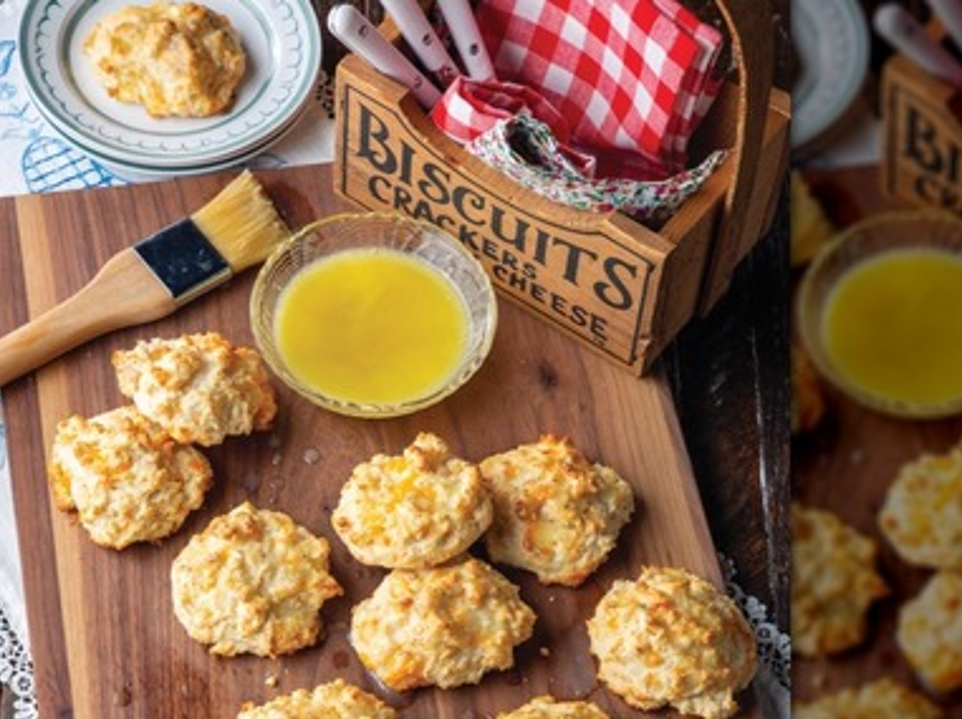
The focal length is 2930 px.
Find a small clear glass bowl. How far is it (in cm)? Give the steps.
Location: (374, 238)
Edges: (251, 288), (496, 311)
Size in the image = sqrt((496 - 251)^2 + (311 - 288)^2) = 246 px
True size ≈ 10.4 cm
Depth = focal length * true size / size in the image = 2930 * 10.4 / 246 = 123.9 cm
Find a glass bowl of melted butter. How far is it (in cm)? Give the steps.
Location: (372, 314)
Edges: (251, 306), (496, 324)
Size in the image = sqrt((496 - 251)^2 + (324 - 306)^2) = 246 px
True size ≈ 10.4 cm
Depth = focal length * true size / size in the image = 2930 * 10.4 / 246 = 123.9 cm
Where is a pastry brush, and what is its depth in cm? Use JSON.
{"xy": [122, 293], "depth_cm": 124.2}
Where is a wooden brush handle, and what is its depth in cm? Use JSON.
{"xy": [51, 334], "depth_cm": 123.4}
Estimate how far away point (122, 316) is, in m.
1.243
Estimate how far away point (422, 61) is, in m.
1.221
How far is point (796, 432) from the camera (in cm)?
123.2
